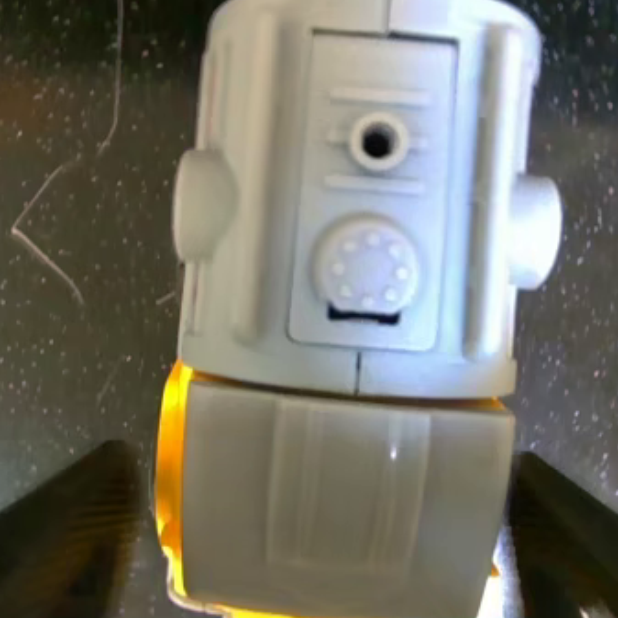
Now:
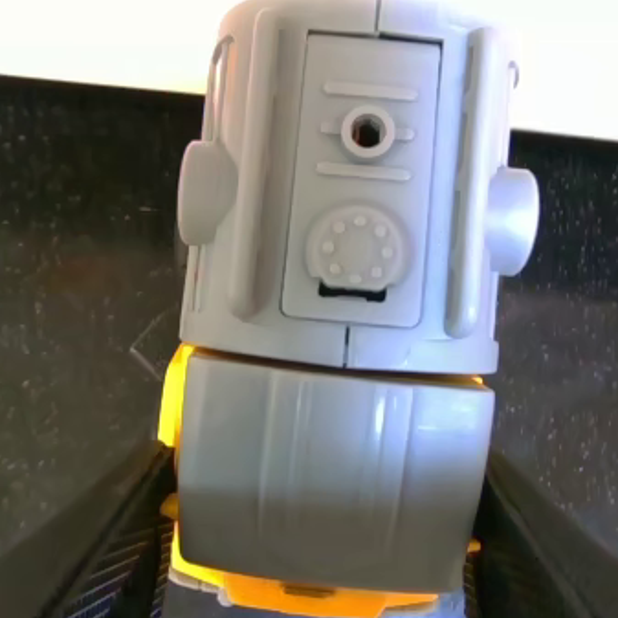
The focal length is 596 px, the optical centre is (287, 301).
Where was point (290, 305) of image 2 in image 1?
moved
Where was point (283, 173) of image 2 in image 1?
moved
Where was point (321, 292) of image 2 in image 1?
moved
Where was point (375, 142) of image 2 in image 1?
moved
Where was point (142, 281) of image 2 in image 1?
[22, 109]
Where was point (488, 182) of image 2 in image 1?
moved
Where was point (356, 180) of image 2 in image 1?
moved
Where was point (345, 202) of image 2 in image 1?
moved
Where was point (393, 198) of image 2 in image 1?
moved
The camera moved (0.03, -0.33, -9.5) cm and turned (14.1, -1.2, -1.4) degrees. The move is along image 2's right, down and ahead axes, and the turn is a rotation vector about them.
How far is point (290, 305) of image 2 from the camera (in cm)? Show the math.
Same point in image 1: it moved, so can't triangulate
Depth by eye ≈ 7.8 cm
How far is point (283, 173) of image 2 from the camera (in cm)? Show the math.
Same point in image 1: it moved, so can't triangulate
Depth by eye ≈ 8.0 cm
